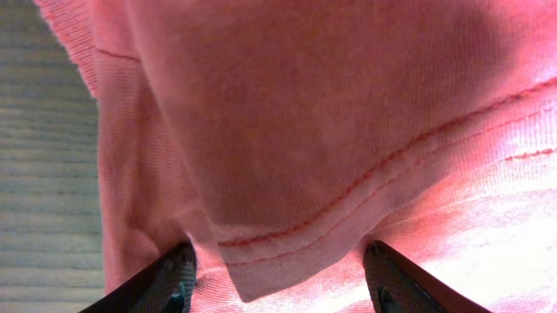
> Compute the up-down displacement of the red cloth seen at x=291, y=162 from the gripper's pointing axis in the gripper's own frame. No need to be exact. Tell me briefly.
Roughly 0.04 m up.
